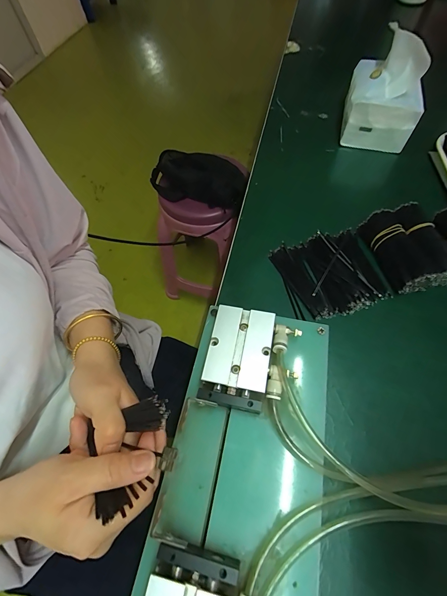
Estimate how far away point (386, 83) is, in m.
0.388
